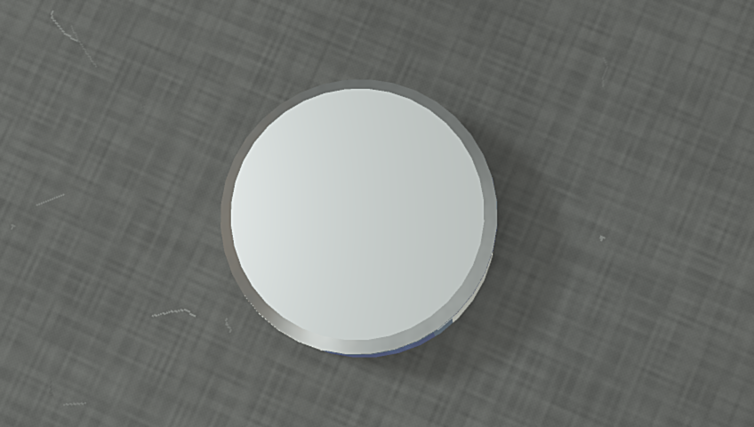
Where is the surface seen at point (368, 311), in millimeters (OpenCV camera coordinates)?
(-3, 29, 379)

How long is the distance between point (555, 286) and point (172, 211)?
0.424 ft

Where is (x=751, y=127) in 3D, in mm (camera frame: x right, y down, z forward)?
(122, -28, 415)

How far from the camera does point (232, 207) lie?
38.7 cm

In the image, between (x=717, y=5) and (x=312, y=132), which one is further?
(x=717, y=5)

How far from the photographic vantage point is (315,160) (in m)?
0.387

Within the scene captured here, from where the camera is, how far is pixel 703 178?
0.413 meters

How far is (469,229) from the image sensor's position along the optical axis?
38.1cm

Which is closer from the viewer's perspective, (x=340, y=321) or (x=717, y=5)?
(x=340, y=321)

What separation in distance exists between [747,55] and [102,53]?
0.710 feet

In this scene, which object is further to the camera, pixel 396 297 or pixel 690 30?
pixel 690 30

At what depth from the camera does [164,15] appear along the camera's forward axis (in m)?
0.434

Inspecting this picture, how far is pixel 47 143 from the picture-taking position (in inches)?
16.94

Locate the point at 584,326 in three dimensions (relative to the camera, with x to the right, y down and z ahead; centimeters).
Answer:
(6.7, 3.6, 40.9)

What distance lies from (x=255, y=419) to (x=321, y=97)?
4.22 inches

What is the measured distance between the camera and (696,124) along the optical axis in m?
0.416

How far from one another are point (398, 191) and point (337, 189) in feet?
0.061

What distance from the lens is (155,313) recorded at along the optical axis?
419mm

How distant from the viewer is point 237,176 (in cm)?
38.8

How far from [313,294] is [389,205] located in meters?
0.035

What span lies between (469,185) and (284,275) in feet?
0.203
